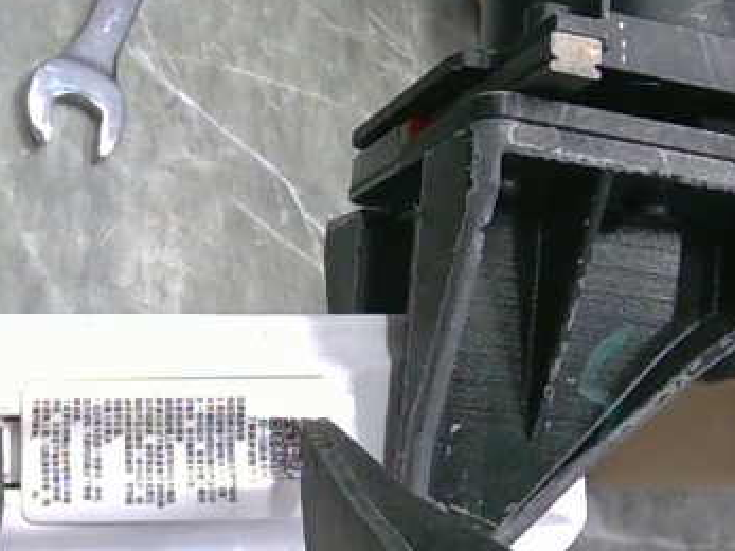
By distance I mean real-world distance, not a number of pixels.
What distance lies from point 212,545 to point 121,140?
0.978ft

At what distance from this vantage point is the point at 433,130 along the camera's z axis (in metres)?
0.179

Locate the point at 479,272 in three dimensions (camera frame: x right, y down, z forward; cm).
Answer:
(1.8, 0.0, 16.8)

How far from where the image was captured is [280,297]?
0.456 meters

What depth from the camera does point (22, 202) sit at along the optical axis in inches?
15.03

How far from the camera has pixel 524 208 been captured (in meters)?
0.172

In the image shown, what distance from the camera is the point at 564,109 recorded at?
163 mm

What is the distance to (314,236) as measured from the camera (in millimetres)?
481

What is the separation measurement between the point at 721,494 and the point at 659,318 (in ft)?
1.664

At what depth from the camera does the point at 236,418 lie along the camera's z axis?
6.13 inches

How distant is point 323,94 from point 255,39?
0.156ft

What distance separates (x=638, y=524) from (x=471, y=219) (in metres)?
0.474

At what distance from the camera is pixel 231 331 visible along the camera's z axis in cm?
16.6

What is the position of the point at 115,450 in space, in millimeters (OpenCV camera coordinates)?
(-42, 29, 147)

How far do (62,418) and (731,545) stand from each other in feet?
1.911

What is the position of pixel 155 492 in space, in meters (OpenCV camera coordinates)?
(-0.035, 0.036, 0.147)

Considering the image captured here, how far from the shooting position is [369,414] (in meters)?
0.171

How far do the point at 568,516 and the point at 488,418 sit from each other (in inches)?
1.35
